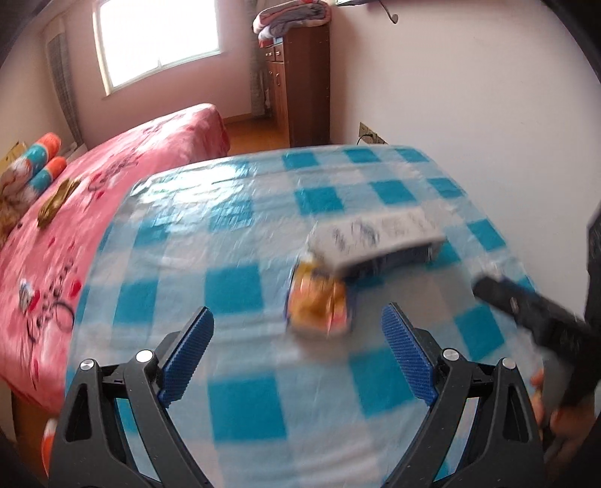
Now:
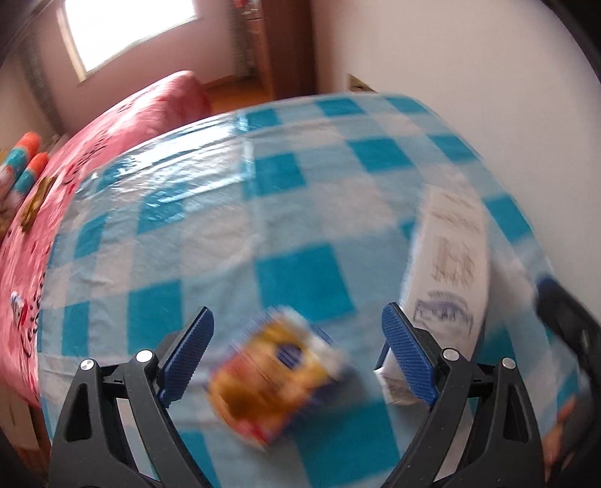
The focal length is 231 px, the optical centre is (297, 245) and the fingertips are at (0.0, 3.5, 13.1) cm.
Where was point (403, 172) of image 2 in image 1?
[407, 204]
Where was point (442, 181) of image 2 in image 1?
[436, 210]
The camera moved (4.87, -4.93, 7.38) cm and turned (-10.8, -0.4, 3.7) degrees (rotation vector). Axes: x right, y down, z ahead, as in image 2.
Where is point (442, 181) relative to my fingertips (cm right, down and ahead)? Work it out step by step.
Match in image 1: (436, 210)
Lens distortion: too large to triangulate
Depth ≈ 19.5 cm
Right of the camera ≈ 14.8 cm
Down from the camera ≈ -6.5 cm
From the fingertips = (right, down, depth) - fingertips = (14.8, -6.5, 19.5) - (0.0, 3.5, 13.1) = (14.8, -10.0, 6.4) cm
Is that point where the fingertips would close? no
